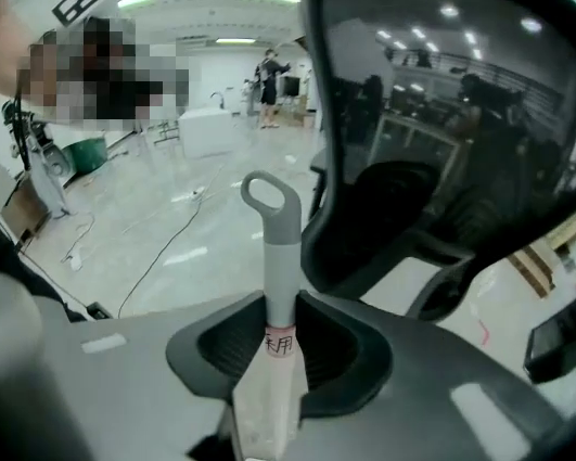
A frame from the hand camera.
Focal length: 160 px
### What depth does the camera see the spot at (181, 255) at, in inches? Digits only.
38.3

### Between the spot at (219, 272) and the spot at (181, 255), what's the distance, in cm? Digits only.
31.2

